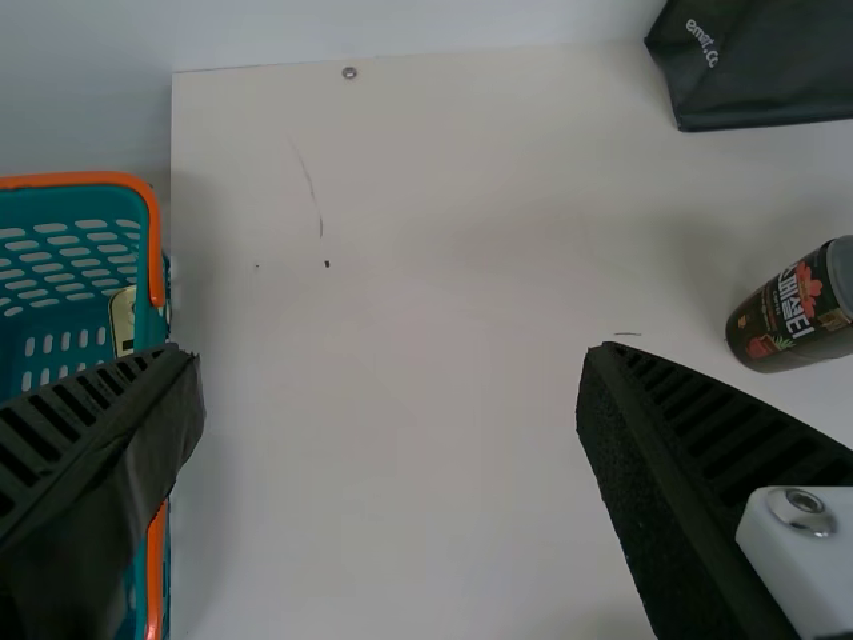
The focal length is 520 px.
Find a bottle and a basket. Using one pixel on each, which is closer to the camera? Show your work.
Bottle: pixel (792, 326), depth ≈ 36.0 cm
Basket: pixel (77, 232), depth ≈ 44.8 cm
Compare the depths: 36.0 < 44.8
Closer to the camera: bottle
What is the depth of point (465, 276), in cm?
44.1
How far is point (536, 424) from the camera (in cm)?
40.1
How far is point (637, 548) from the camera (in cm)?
8.5
